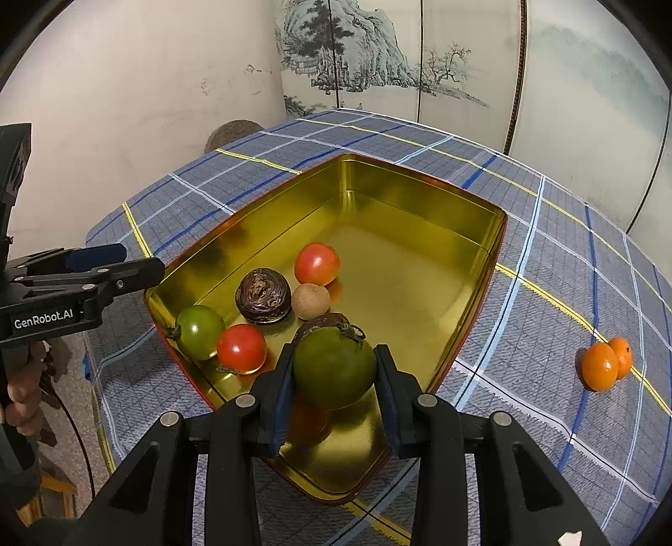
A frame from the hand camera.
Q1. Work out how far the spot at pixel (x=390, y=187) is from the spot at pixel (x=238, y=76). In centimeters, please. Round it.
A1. 165 cm.

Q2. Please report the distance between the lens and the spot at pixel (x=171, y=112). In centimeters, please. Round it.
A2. 101 cm.

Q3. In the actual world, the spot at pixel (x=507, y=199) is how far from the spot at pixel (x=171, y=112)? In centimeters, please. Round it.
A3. 164 cm.

